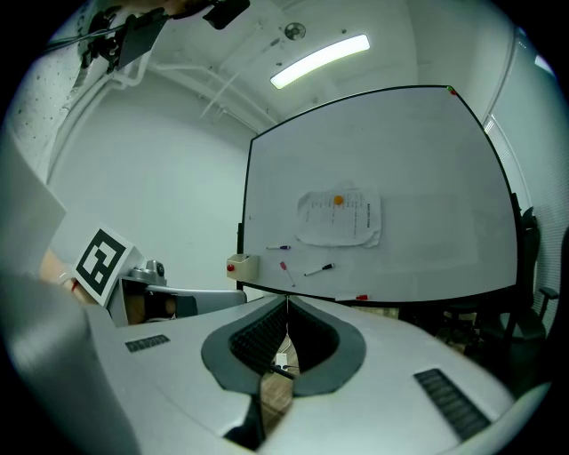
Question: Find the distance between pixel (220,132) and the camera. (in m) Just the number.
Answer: 1.97

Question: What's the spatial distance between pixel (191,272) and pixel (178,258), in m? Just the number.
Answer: 0.26

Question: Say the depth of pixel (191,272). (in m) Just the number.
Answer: 1.57

